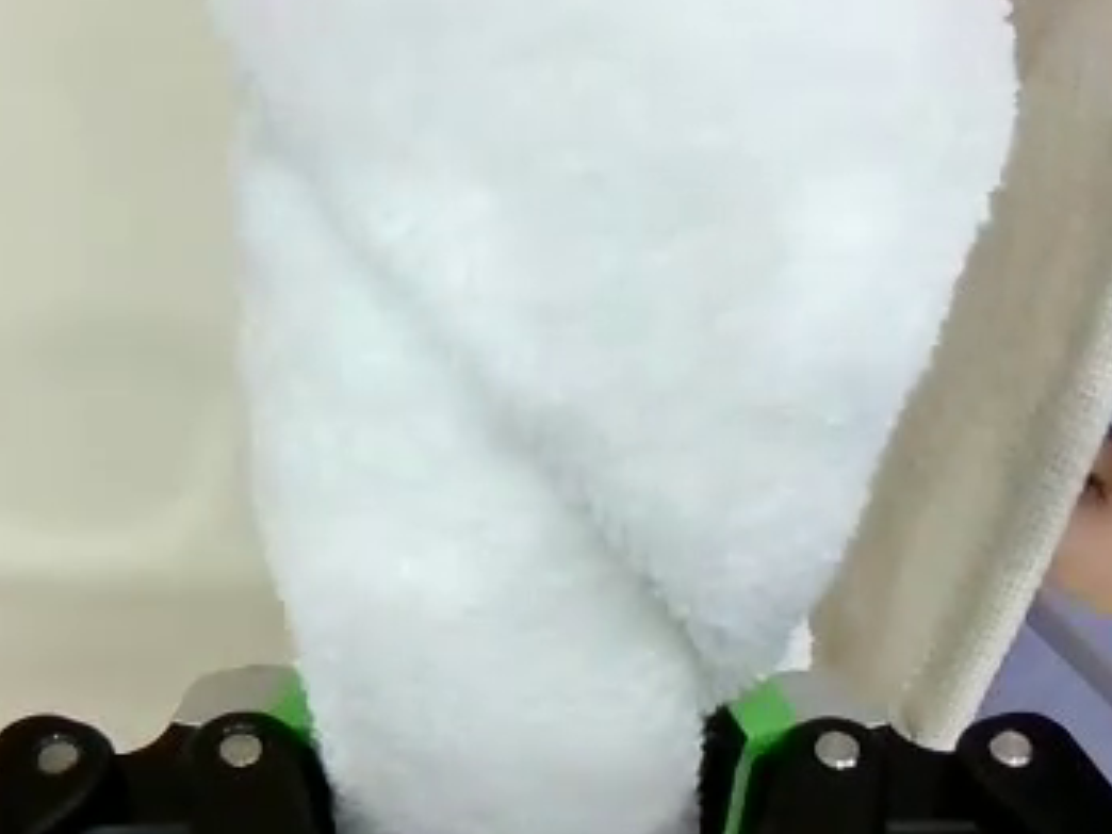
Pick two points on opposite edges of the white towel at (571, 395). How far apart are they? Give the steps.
Physical size ≈ 6.3 cm
Endpoints: (247, 420), (926, 368)
Size in the image = √((926 - 247)² + (420 - 368)²) = 681 px
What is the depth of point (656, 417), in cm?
9.7
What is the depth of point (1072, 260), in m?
0.14
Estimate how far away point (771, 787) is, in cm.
10.3
